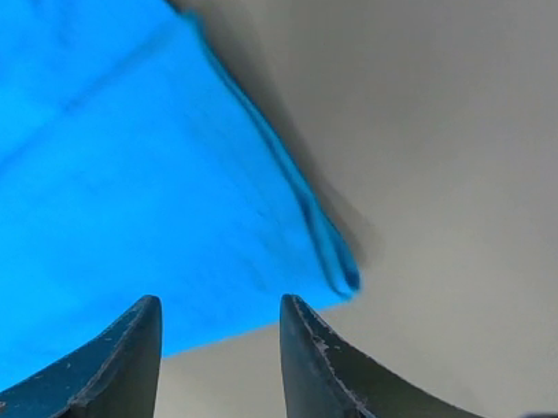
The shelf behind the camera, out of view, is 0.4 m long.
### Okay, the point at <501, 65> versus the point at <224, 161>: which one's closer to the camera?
point at <501, 65>

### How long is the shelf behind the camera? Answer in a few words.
0.4 m

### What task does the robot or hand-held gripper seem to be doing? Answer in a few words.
Handling or folding cloth

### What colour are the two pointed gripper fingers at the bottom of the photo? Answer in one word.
Black

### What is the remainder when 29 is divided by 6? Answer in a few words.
5

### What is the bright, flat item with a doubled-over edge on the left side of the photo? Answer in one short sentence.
It is a piece of blue cloth, possibly a garment.

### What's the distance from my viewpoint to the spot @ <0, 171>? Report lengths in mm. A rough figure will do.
219

